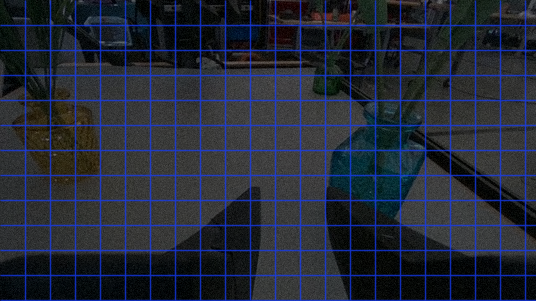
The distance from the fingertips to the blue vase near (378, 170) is 5.1 inches.
